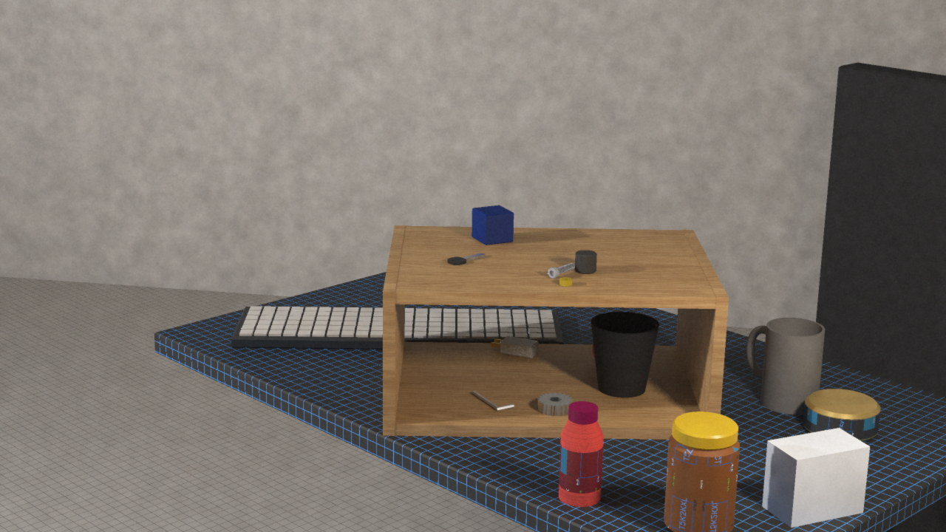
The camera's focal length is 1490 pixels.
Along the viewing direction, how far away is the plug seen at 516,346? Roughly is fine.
Depth: 1.9 m.

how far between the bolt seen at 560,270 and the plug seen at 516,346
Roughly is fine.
Somewhere around 0.2 m.

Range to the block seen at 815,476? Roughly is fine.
The block seen at 815,476 sits about 1.5 m away.

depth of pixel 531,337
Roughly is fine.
About 2.0 m from the camera.

